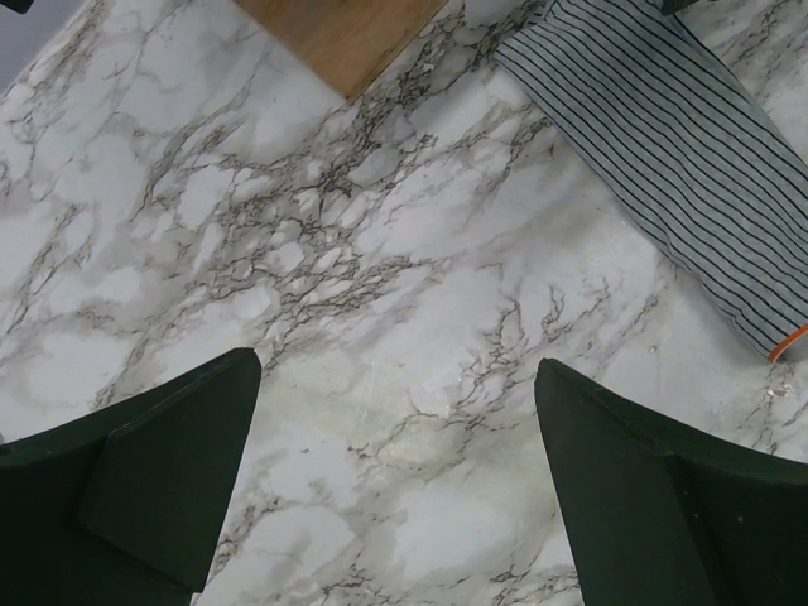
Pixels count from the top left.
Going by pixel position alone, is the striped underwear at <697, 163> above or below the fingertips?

The striped underwear at <697, 163> appears above the fingertips in the image.

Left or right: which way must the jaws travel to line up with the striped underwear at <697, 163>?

My answer: right.

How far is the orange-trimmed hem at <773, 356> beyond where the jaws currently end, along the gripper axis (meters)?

0.061 meters forward.

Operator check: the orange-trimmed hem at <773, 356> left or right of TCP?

Right, I think.

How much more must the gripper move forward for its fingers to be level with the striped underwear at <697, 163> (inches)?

Estimated 6.8 inches.

